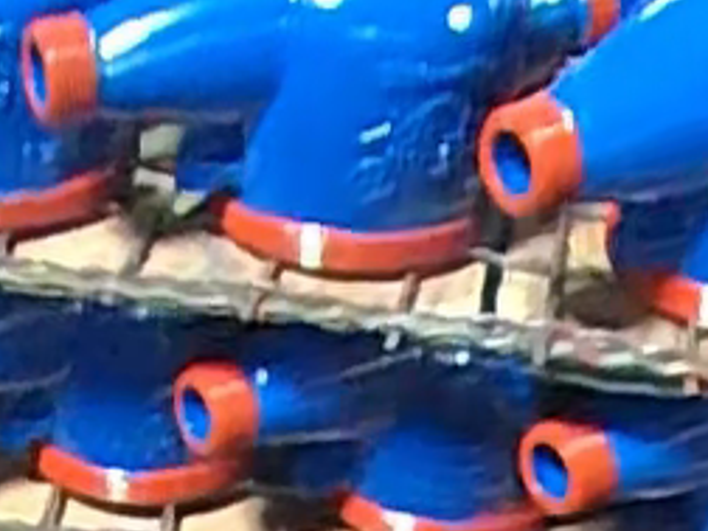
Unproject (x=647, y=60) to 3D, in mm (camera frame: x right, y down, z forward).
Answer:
(67, -47, 368)

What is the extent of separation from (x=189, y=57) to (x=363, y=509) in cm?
14.5

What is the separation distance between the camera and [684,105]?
0.37 metres

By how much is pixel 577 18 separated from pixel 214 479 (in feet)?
0.55

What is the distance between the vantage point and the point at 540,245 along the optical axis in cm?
43.4

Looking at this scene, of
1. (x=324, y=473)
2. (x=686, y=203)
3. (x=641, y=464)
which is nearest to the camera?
(x=686, y=203)

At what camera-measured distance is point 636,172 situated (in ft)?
1.21

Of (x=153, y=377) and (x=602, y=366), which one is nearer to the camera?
(x=602, y=366)

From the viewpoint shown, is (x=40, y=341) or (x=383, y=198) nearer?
(x=383, y=198)

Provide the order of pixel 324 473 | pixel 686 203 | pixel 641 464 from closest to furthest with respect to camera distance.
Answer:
pixel 686 203
pixel 641 464
pixel 324 473

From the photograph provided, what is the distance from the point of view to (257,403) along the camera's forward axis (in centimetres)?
43.0

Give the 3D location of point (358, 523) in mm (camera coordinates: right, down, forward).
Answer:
(1, 76, 465)

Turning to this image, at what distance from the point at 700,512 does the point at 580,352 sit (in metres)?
0.08

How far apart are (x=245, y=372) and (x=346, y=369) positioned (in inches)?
1.08

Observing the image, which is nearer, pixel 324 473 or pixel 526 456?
pixel 526 456

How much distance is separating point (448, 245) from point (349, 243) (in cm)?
2.7

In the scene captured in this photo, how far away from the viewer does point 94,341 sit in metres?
0.45

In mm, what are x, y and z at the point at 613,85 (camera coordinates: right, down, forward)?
(59, -41, 366)

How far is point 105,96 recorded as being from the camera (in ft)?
1.28

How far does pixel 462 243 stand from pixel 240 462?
9.8 cm

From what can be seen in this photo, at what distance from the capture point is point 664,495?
0.43 m

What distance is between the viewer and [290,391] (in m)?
0.43

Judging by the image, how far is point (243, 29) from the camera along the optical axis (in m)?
0.39
